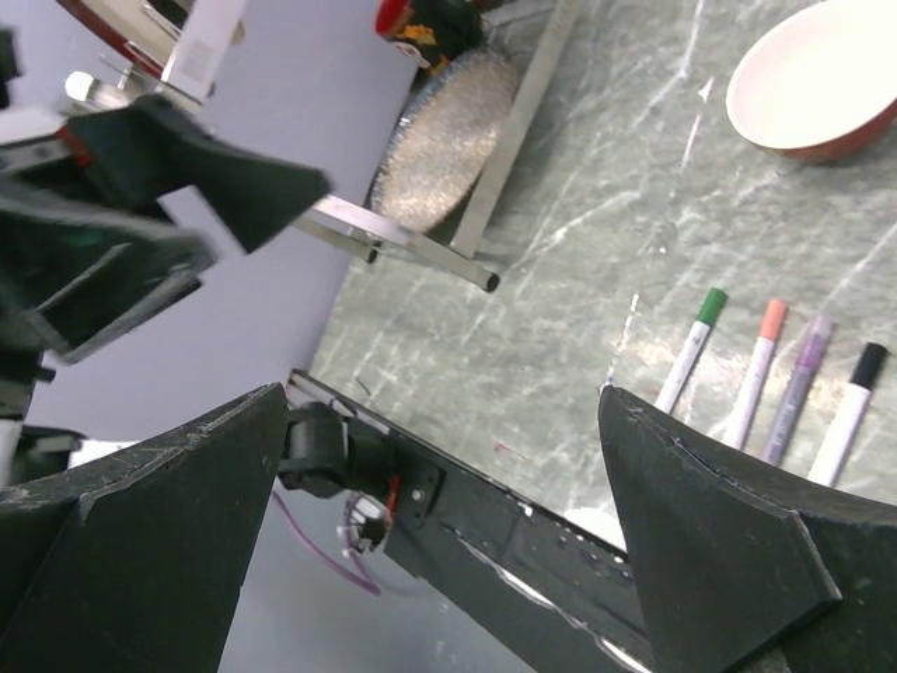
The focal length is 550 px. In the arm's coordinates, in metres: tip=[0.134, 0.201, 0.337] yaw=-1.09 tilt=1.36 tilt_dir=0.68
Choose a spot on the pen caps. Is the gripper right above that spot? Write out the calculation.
Pen caps: pixel (714, 302)
Spot straight below the gripper: (794, 502)
Gap right in the image ≈ -0.025 m
Gap up in the image ≈ 0.158 m
Image right, in the arm's axes = (cos(yaw), sin(yaw)) = (cos(-1.09), sin(-1.09)) = (0.462, -0.887)
Image up, in the arm's axes = (-sin(yaw), cos(yaw)) = (0.887, 0.462)
Move = gap right · image right + gap up · image up = -0.025 · (0.462, -0.887) + 0.158 · (0.887, 0.462) = (0.129, 0.095) m
New position = tip + move = (0.134, 0.201) + (0.129, 0.095) = (0.263, 0.296) m
Length of the move = √(0.129² + 0.095²) = 0.160 m
Lined up (within 0.02 m)? 0.160 ≥ 0.02, so no
